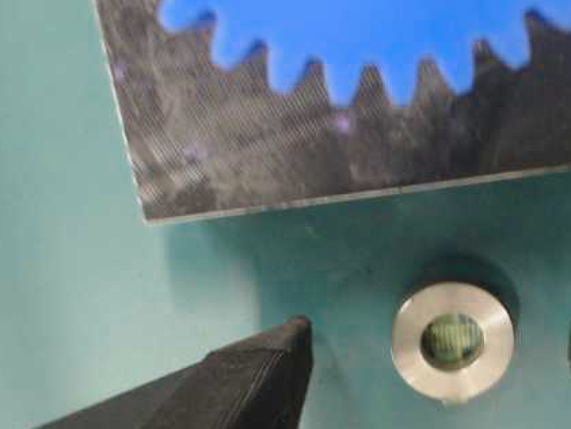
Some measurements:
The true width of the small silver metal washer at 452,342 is 23 mm.
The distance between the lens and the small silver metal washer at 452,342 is 169 mm.
